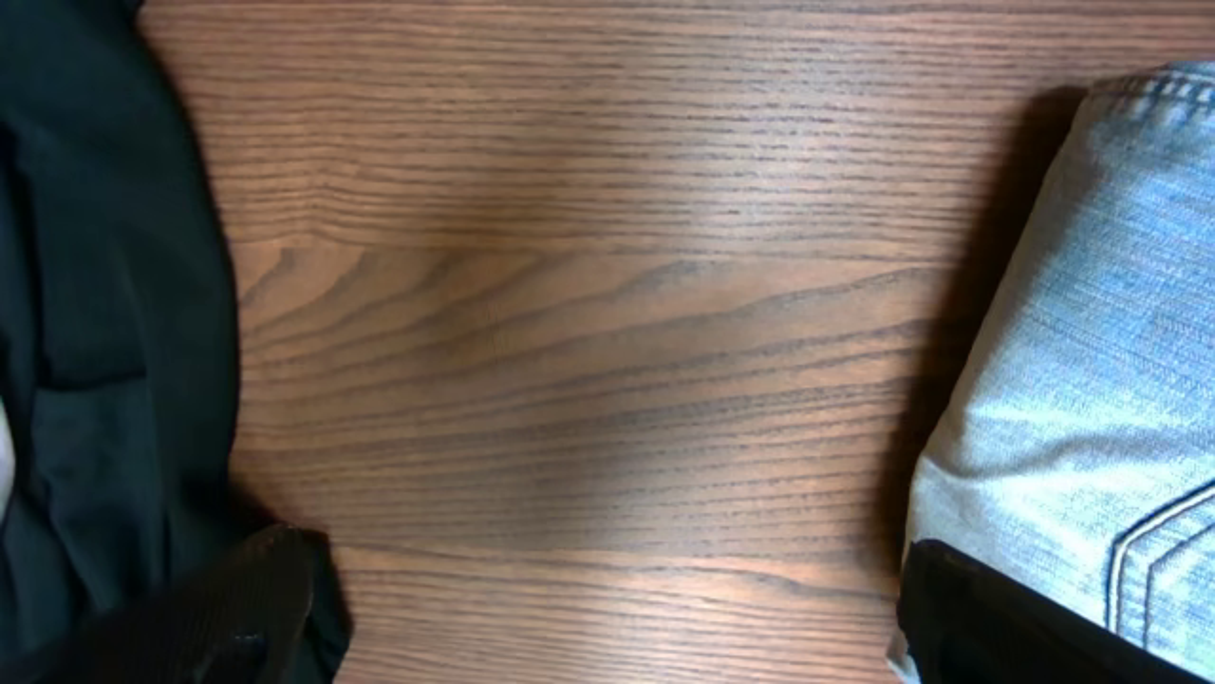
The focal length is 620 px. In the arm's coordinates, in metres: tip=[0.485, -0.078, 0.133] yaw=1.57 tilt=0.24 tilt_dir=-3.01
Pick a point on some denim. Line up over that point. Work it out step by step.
Denim: at (1065, 481)
Where the gripper would land: (620, 352)
Gap right in the picture ~ 0.133 m
Gap up in the picture ~ -0.023 m
Picture right, in the arm's axes = (cos(yaw), sin(yaw)) = (cos(1.57), sin(1.57)) = (0.001, 1.000)
Picture up, in the arm's axes = (-sin(yaw), cos(yaw)) = (-1.000, 0.001)
Move = gap right * picture right + gap up * picture up = 0.133 * (0.001, 1.000) + (-0.023) * (-1.000, 0.001) = (0.023, 0.133) m
Goal = tip + move = (0.485, -0.078) + (0.023, 0.133) = (0.508, 0.055) m
Length of the move = sqrt(0.023**2 + 0.133**2) = 0.135 m
Lined up before moving (within 0.02 m)? 0.135 >= 0.02, so no
